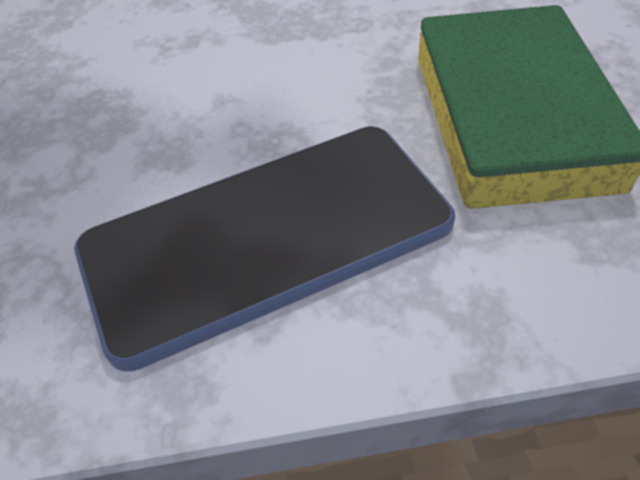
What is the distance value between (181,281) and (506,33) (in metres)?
0.194

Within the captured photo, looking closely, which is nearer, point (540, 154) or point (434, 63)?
point (540, 154)

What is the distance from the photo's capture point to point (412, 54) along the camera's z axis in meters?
0.329

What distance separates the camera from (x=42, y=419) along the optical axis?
207 mm

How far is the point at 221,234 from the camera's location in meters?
0.245

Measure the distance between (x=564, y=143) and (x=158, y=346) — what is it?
17.5 cm

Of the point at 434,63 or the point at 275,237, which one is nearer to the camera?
the point at 275,237

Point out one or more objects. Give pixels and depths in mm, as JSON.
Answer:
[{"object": "phone", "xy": [254, 244], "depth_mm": 240}]

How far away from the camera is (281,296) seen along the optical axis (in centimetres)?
22.5

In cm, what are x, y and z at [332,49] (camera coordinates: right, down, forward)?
(0.7, -10.6, 33.6)

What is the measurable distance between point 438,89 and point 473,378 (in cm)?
13.8

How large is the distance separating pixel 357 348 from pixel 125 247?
0.333ft

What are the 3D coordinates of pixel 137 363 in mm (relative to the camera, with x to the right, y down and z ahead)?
(-64, 43, 212)

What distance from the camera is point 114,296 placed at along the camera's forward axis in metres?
0.228

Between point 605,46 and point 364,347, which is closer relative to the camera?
point 364,347

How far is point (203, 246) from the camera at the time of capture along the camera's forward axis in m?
0.241

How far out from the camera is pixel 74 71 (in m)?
0.336

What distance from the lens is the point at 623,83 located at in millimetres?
304
